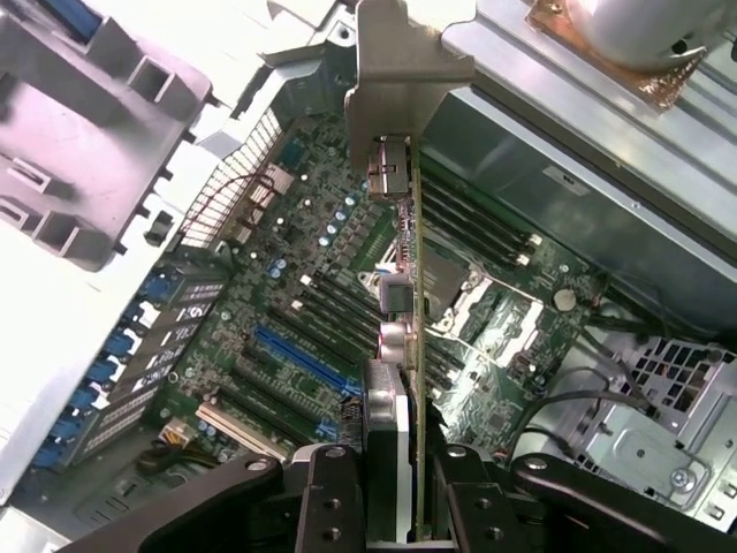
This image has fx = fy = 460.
I'd like the distance from the camera to the point at (147, 198). (Unit: inches) Number only.
16.2
I'd like the distance from the camera to the point at (157, 250). (Unit: inches) Number only.
9.6
I'd like the distance from the camera to the point at (196, 349). (Unit: inches) Number only.
15.6
